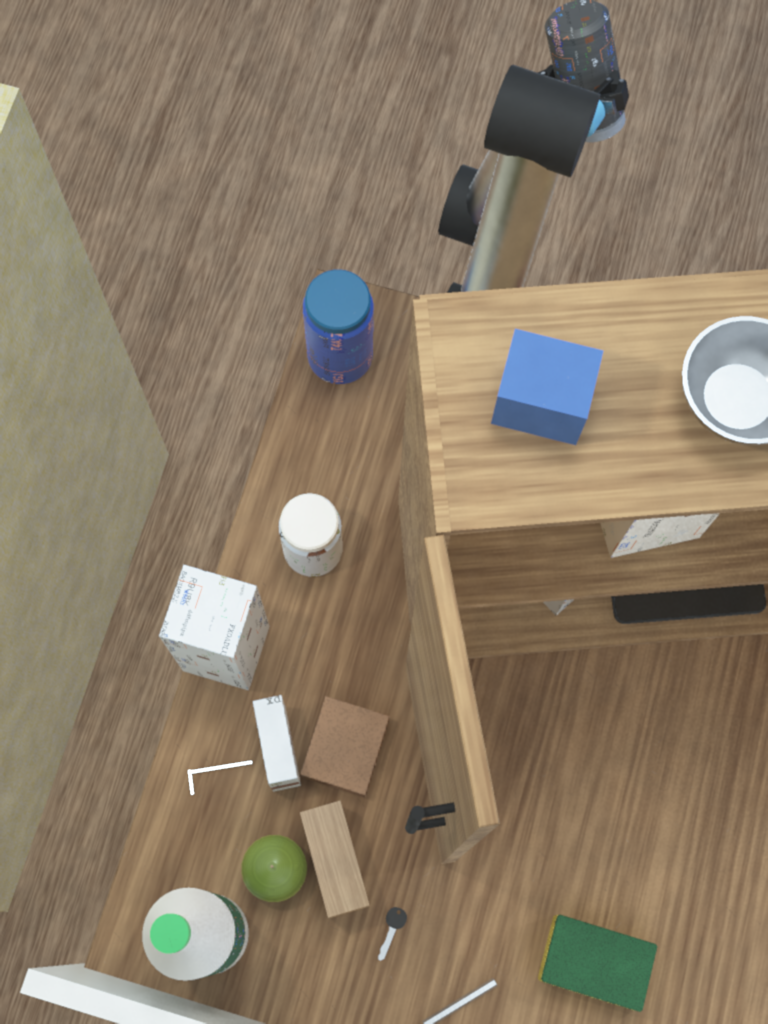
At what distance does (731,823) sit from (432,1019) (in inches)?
13.96

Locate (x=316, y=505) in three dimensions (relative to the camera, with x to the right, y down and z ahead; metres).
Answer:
(-0.067, -0.006, 1.414)

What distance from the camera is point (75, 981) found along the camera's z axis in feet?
3.995

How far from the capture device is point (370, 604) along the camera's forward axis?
1.497m

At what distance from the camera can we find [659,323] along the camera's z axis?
1047mm

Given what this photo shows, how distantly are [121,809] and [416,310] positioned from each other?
4.982ft

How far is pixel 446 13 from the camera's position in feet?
9.148

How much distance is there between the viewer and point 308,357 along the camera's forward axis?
155.1 centimetres

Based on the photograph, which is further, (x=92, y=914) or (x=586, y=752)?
(x=92, y=914)

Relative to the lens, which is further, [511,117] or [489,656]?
[489,656]

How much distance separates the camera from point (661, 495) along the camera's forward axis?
1.009 m

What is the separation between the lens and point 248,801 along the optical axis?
143.8 centimetres

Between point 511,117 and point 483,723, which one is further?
point 483,723

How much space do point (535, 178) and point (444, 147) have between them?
4.976 feet

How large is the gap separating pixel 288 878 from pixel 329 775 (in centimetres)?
11.0

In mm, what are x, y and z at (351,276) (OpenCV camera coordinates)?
(-33, -237, 1442)

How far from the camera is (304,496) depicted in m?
1.416

